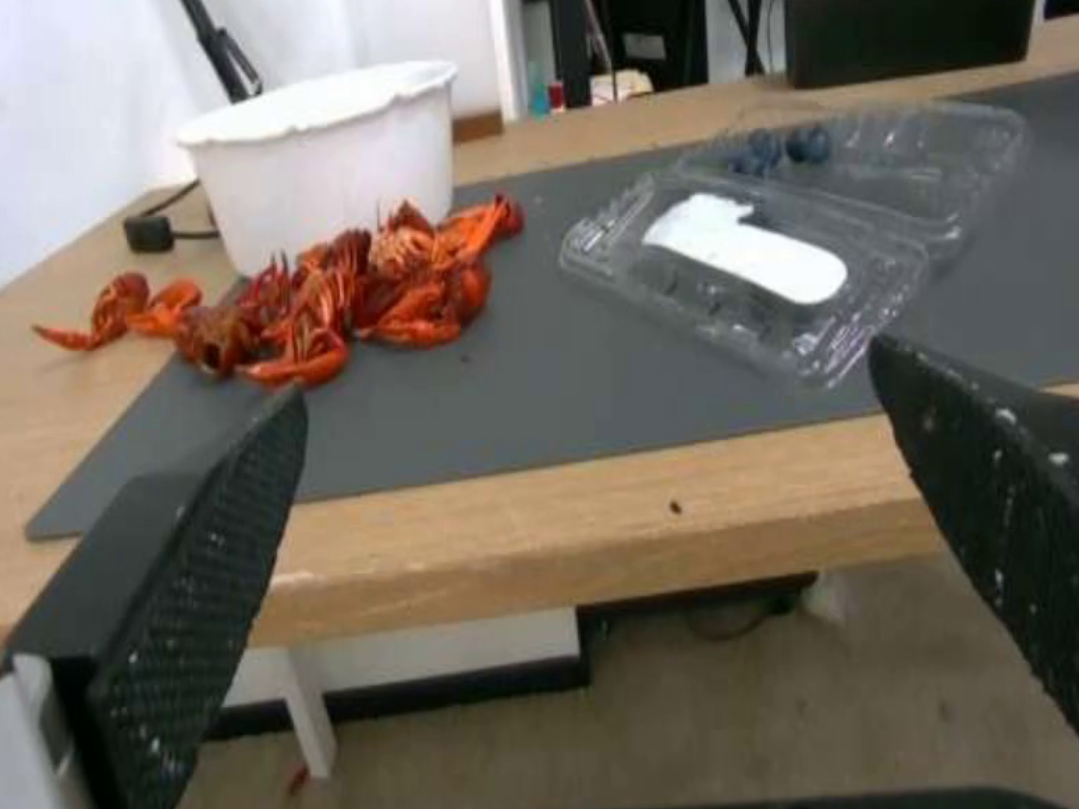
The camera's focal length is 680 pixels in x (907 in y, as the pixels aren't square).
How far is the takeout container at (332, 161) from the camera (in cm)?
52.6
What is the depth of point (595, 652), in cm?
126.9
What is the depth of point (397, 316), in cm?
40.5
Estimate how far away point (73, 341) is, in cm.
48.2
